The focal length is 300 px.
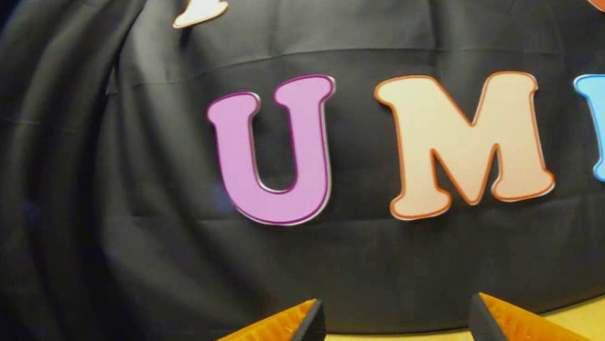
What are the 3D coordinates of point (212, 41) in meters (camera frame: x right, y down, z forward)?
(-0.255, -0.358, 0.665)

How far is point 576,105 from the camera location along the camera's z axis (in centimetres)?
42.2

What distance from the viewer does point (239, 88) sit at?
2.086ft

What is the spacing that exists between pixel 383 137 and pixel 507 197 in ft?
0.939

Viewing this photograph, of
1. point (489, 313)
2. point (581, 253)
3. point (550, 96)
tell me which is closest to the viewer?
point (489, 313)

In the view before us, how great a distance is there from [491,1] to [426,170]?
0.529m

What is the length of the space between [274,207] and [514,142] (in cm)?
51.7

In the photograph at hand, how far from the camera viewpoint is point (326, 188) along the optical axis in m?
0.543

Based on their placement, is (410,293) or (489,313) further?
(410,293)

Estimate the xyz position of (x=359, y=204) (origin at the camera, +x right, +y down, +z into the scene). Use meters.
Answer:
(0.110, 0.077, 0.564)

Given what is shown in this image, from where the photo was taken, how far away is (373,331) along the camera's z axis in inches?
21.86

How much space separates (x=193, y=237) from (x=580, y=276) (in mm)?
899

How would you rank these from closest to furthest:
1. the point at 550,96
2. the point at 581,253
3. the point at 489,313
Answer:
the point at 489,313 → the point at 581,253 → the point at 550,96

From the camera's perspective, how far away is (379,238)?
1.820ft

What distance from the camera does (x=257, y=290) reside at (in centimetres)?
63.6

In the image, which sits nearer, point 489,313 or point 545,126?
point 489,313

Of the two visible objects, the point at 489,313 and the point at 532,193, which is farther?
the point at 532,193

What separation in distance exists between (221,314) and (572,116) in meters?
1.003

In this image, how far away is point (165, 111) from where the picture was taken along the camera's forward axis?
687 mm

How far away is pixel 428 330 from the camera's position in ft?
1.669

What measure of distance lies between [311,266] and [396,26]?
62.2cm

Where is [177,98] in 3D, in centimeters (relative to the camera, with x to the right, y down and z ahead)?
(-33.2, -19.7, 68.2)

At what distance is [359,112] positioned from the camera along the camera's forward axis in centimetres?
56.6
